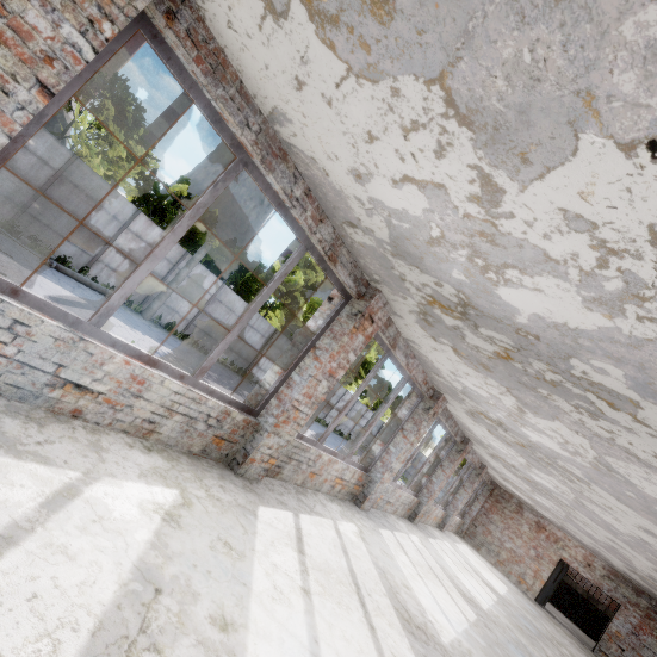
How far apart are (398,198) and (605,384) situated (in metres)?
2.46

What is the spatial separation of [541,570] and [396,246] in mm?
20229

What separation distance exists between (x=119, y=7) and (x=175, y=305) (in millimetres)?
18816

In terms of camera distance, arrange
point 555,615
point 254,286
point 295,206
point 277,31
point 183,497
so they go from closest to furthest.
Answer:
point 277,31 < point 183,497 < point 295,206 < point 555,615 < point 254,286

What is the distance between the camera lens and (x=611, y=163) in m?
1.70

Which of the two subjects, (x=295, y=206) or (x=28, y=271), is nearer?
(x=295, y=206)

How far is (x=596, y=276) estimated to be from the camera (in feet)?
7.71

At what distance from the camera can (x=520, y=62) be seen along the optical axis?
1.58m

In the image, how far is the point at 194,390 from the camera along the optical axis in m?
4.30

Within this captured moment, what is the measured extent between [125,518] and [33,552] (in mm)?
788

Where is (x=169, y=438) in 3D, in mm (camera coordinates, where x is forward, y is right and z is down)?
(4308, -1796, 1235)

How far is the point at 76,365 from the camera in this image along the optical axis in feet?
10.7

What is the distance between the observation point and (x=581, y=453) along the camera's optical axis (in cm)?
567

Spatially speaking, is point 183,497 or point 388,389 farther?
point 388,389

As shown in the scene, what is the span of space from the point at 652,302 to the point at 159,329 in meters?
18.6

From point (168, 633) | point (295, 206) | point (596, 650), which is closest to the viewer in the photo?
point (168, 633)

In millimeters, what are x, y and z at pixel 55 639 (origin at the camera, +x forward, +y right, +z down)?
(1749, -1247, 1417)

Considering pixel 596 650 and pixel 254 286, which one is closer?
pixel 596 650

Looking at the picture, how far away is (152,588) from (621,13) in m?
3.56

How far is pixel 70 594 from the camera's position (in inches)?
78.3

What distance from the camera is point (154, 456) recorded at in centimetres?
393

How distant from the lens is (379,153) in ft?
8.98

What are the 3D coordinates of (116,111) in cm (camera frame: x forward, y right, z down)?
(1788, -1018, -1041)
